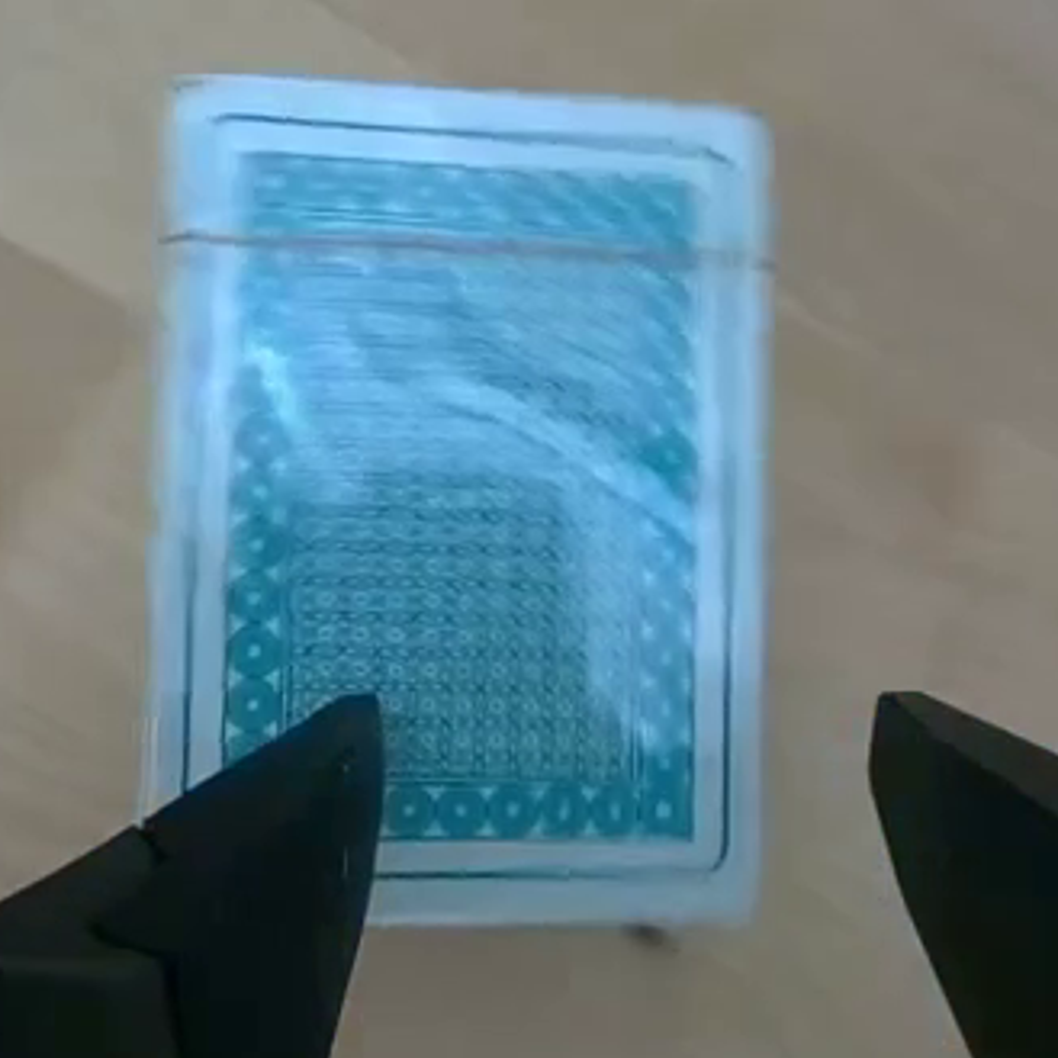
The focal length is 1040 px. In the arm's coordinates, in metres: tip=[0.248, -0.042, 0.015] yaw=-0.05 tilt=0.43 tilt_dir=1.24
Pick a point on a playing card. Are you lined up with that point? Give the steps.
Playing card: at (464, 406)
Where the gripper would land: (606, 718)
Error right in the picture: about -0.017 m
Error up in the picture: about 0.035 m
Picture right, in the arm's axes = (cos(yaw), sin(yaw)) = (cos(-0.05), sin(-0.05)) = (0.999, -0.050)
Picture up, in the arm's axes = (-sin(yaw), cos(yaw)) = (0.050, 0.999)
Move = error right * picture right + error up * picture up = -0.017 * (0.999, -0.050) + 0.035 * (0.050, 0.999) = (-0.015, 0.036) m
New position = tip + move = (0.248, -0.042) + (-0.015, 0.036) = (0.233, -0.006) m
Distance to move = sqrt((-0.015)^2 + 0.036^2) = 0.039 m
Lined up (within 0.02 m)? 0.039 >= 0.02, so no
